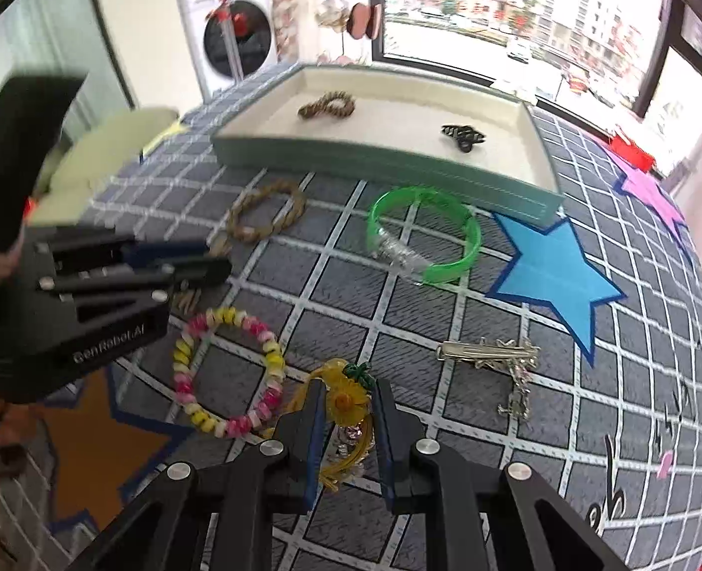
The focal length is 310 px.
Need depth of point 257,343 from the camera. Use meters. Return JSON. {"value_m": 0.156}
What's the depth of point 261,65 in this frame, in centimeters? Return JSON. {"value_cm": 138.1}
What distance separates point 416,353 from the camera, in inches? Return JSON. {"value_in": 6.0}
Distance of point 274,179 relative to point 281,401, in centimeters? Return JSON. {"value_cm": 17.4}
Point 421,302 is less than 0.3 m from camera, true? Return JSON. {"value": true}
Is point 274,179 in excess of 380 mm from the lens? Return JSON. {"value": false}
